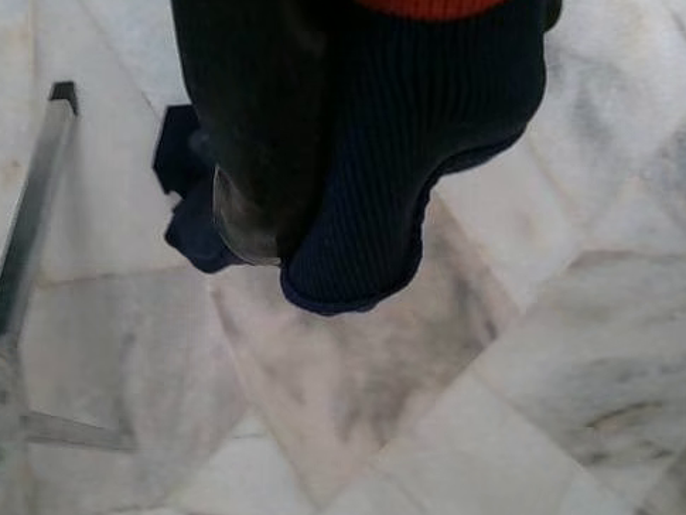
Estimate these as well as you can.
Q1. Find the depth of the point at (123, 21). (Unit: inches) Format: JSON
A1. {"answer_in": 22.6}

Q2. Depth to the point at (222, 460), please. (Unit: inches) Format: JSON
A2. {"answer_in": 26.5}

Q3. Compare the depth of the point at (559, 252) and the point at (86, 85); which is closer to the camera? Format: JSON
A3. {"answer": "point at (86, 85)"}

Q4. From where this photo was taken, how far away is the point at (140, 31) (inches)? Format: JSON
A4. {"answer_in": 22.8}

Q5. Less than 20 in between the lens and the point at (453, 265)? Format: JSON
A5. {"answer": false}

